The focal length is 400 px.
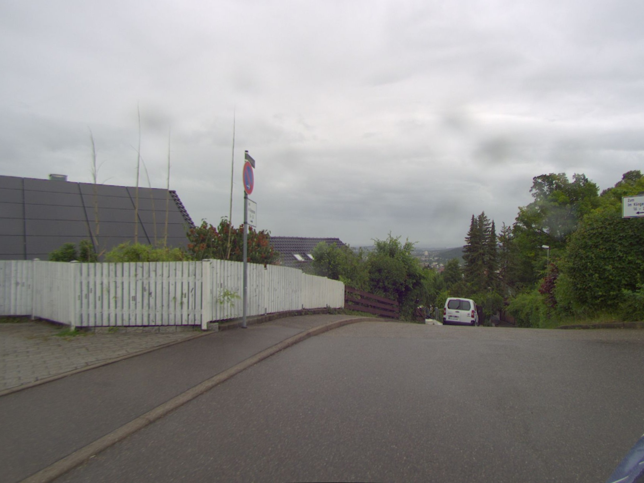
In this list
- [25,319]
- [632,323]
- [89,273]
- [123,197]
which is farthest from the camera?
[123,197]

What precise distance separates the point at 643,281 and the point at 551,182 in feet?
254

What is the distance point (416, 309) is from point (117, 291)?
2121 centimetres

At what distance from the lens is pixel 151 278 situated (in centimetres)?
653

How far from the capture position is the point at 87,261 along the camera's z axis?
8044 mm

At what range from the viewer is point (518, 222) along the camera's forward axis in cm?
7638

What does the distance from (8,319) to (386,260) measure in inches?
575

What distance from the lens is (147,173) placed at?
6.65 m

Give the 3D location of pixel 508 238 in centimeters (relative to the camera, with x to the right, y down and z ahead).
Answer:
(3214, -46, 6754)

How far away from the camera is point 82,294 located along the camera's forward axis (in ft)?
21.4

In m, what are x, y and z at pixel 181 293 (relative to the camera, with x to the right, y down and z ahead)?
(-2.26, 0.80, 6.52)

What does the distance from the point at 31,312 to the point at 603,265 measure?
41.2 ft

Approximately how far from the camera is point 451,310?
73.8 ft

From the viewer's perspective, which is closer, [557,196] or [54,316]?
[54,316]

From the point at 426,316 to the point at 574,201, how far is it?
62.7 metres

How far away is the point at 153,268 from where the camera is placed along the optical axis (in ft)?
21.4

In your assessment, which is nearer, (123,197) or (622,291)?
(622,291)

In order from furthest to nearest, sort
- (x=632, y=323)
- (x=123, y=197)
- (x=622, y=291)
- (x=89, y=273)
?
(x=123, y=197) > (x=622, y=291) > (x=632, y=323) > (x=89, y=273)

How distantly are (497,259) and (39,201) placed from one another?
6397 centimetres

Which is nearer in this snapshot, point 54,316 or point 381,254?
point 54,316

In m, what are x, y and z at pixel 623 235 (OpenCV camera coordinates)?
(7.40, -0.14, 9.55)

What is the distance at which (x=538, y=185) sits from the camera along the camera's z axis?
77029 mm

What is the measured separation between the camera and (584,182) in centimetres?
7056
